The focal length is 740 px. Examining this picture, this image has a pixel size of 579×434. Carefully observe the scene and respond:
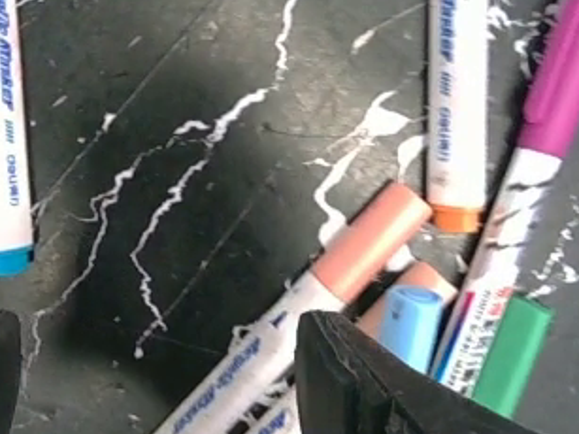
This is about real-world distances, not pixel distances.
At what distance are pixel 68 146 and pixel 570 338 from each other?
13.4 cm

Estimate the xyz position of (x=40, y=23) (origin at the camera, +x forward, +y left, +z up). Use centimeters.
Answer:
(17.1, 5.9, 4.6)

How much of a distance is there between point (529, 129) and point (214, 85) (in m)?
0.07

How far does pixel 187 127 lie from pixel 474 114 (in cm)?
6.6

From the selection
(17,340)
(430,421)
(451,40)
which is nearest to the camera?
(430,421)

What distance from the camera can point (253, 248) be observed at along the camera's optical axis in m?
0.18

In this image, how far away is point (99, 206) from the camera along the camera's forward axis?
0.18m

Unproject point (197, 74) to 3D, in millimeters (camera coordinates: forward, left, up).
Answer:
(176, 22, 34)

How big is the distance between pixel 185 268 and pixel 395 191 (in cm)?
5.4

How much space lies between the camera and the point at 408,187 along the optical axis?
18.0 centimetres

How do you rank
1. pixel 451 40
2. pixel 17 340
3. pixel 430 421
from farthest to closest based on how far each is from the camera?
1. pixel 451 40
2. pixel 17 340
3. pixel 430 421

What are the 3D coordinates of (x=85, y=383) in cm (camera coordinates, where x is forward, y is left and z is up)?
(18.6, 5.3, -4.3)

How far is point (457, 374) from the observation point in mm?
184

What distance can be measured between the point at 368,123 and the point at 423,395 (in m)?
0.10

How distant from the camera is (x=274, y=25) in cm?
17.6

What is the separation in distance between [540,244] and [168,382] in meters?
0.10

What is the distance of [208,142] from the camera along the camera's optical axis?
0.588ft

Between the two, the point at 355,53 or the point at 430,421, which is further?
the point at 355,53

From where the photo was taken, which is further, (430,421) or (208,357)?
(208,357)

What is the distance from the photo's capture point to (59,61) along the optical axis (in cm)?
17.3

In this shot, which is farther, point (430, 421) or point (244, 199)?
point (244, 199)

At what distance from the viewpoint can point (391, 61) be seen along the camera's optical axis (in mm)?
180

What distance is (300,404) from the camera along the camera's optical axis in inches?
5.58
